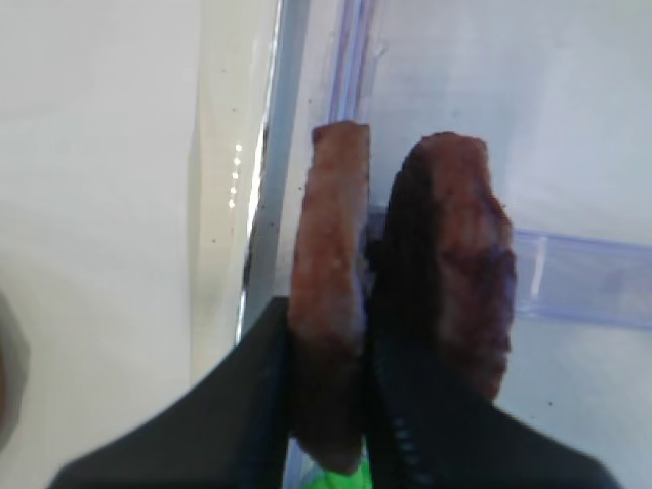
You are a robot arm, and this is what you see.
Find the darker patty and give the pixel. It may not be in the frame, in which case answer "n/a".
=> (463, 266)
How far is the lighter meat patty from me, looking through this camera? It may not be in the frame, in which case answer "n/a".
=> 0.096 meters.
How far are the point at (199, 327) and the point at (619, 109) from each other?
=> 0.181 meters.
